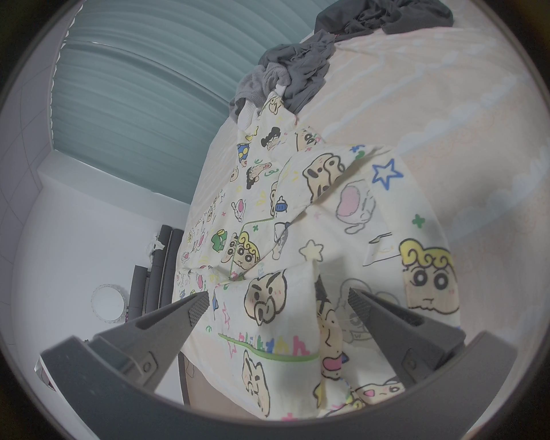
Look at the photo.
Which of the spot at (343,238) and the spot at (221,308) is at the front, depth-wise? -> The spot at (343,238).
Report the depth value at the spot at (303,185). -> Around 13.5 cm.
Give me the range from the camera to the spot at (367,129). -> Around 11.9 cm.
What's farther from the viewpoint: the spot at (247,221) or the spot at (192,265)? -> The spot at (192,265).
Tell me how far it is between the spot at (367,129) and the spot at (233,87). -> Around 145.3 cm.
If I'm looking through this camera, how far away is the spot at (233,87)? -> Around 99.9 cm.
